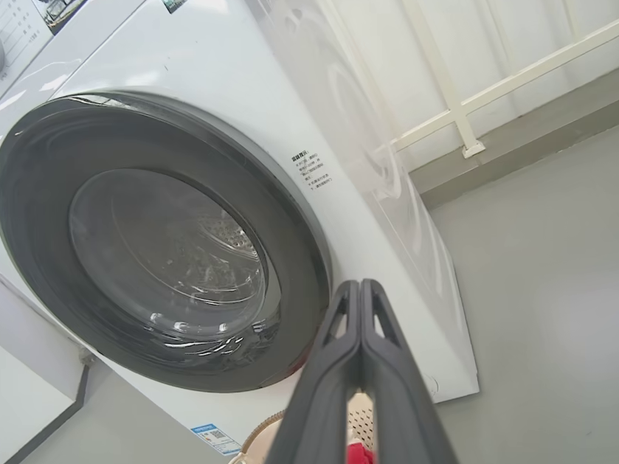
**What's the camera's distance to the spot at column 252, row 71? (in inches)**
approximately 15.8 in

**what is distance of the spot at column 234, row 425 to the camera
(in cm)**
approximately 73.4 cm

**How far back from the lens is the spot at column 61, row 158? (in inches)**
approximately 18.5 in

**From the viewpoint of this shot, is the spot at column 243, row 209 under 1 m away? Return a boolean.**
true

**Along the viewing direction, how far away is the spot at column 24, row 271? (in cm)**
approximately 58.3 cm

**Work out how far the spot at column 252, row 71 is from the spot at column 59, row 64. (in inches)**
approximately 9.0 in

